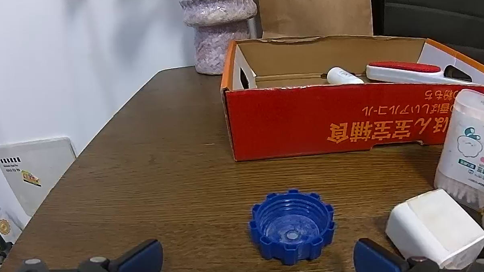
is the blue ridged bottle cap thinner than 9 centimeters across
Yes

Find which of the red cardboard box and the blue ridged bottle cap lies farther from the camera. Reply in plain English.
The red cardboard box is further away.

